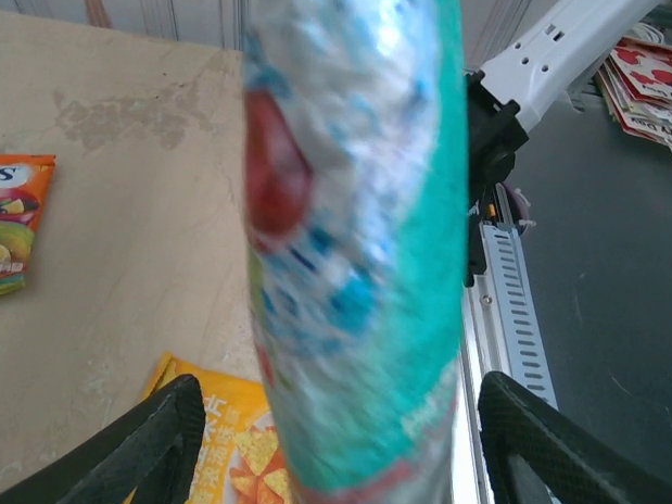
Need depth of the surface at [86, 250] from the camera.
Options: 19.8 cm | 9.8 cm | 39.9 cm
39.9 cm
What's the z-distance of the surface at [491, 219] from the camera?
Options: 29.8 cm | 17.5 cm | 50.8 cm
50.8 cm
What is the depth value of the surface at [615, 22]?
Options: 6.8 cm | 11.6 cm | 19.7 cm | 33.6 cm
33.6 cm
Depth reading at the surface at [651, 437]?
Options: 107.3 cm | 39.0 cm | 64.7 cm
39.0 cm
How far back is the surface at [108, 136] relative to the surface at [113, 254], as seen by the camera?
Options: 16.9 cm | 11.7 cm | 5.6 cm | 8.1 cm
8.1 cm
